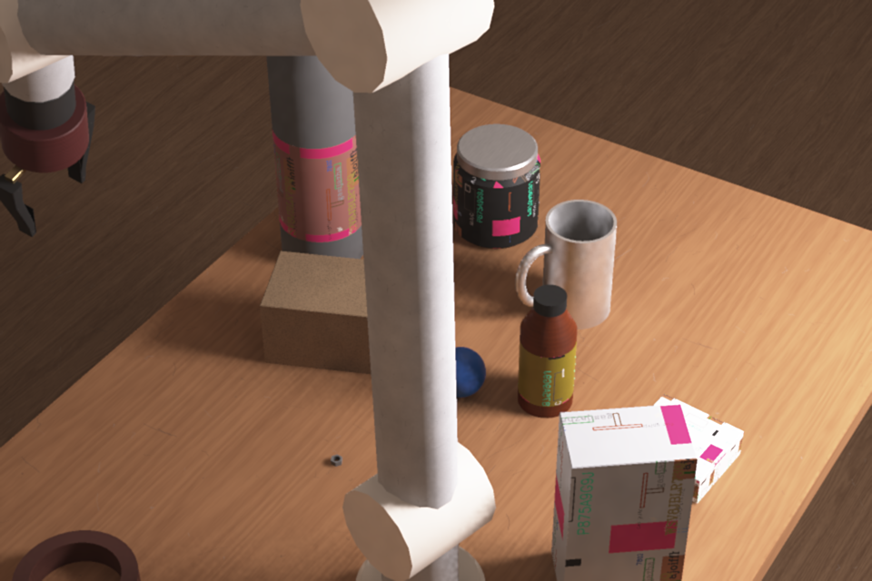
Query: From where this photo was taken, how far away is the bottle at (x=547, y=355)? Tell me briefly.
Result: Depth: 1.54 m.
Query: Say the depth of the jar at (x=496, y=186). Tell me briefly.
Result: Maybe 1.72 m.
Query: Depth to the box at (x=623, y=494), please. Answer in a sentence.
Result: The camera is 1.33 m from the box at (x=623, y=494).
